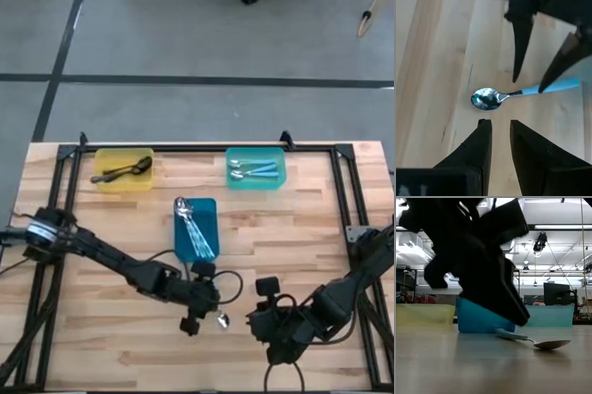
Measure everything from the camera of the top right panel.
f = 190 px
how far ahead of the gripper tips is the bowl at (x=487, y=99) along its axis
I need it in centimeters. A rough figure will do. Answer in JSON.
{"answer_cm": 12}
